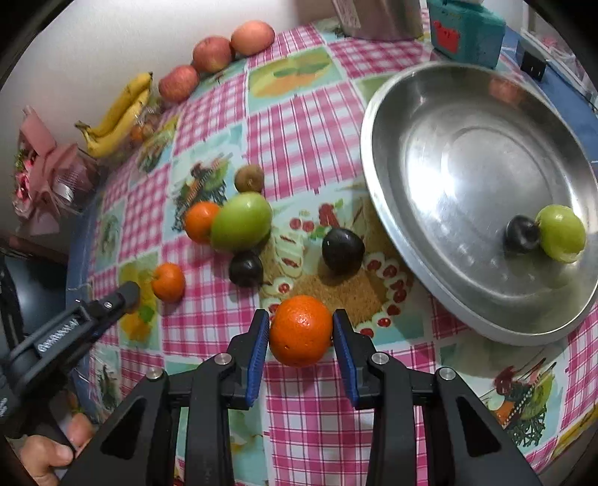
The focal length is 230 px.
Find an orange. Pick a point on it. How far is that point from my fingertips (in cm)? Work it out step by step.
Where the fingertips would meet: pixel (300, 320), depth: about 12.9 cm
Orange: pixel (301, 330), depth: about 10.2 cm
Ahead = object depth - fingertip depth = 10.2 - 12.9 = -2.7 cm
Right of the fingertips: about 0.0 cm
Down from the fingertips: about -0.3 cm
Straight-line distance = sqrt(ahead^2 + right^2 + down^2) = sqrt((-2.7)^2 + 0.0^2 + (-0.3)^2) = 2.7 cm
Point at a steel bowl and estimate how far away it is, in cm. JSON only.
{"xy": [378, 179], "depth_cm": 12.4}
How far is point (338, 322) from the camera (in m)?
0.104
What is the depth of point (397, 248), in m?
0.112
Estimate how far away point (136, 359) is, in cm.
21.7
